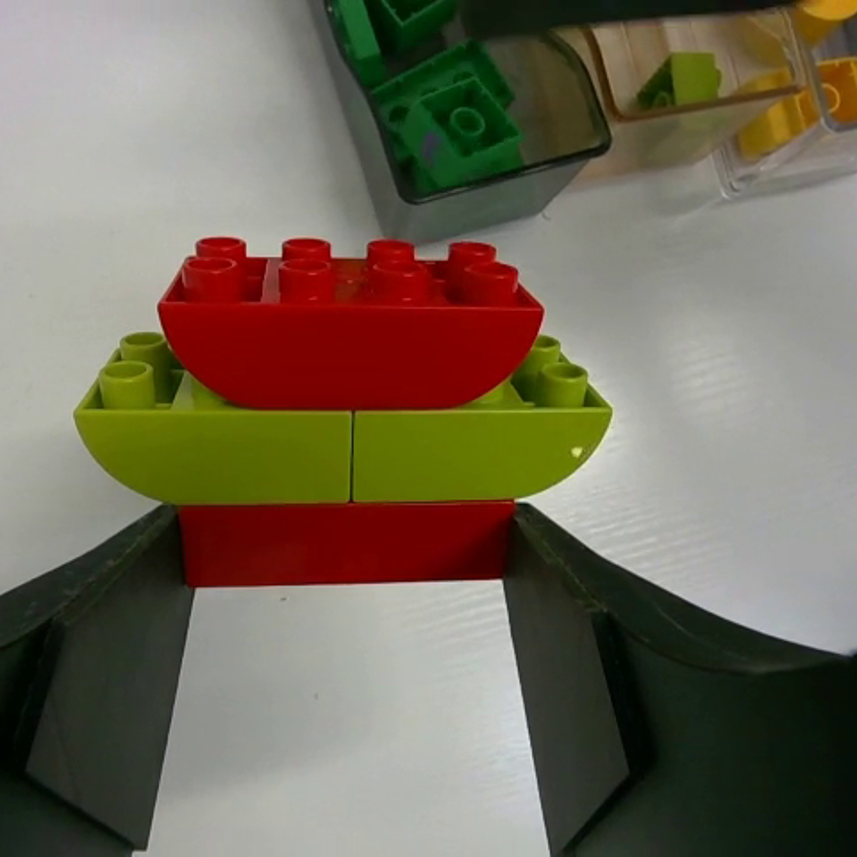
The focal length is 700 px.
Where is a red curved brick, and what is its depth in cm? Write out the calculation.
Location: (349, 331)
Edges: (161, 322), (539, 329)
Span in the image = sqrt((539 - 161)^2 + (329 - 322)^2) = 378 px
Physical span ≈ 6.0 cm
Depth = focal length * physical span / span in the image = 700 * 6.0 / 378 = 11.1 cm
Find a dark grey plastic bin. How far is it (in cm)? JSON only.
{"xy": [511, 181], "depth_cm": 24.8}
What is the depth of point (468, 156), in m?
0.266
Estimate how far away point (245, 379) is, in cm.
11.6
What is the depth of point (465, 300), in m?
0.121
